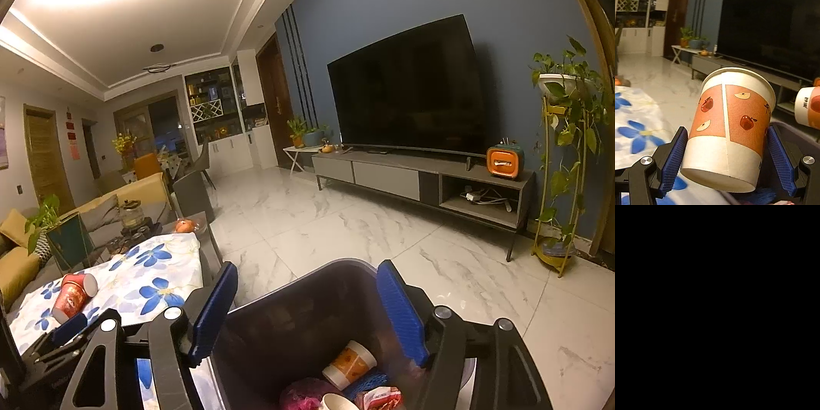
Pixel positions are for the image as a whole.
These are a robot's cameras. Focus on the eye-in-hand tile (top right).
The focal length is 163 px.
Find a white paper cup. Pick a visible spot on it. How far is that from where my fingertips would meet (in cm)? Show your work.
Where the fingertips would meet: pixel (728, 131), depth ≈ 13.1 cm
White paper cup: pixel (730, 130), depth ≈ 9.4 cm
Ahead = object depth - fingertip depth = 9.4 - 13.1 = -3.7 cm
Right of the fingertips ≈ 0.1 cm
Down from the fingertips ≈ -1.1 cm
Total distance = √(ahead² + right² + down²) = √((-3.7)² + 0.1² + (-1.1)²) = 3.9 cm
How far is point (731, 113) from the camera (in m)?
0.102
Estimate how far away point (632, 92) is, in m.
0.418
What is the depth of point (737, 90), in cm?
11.4
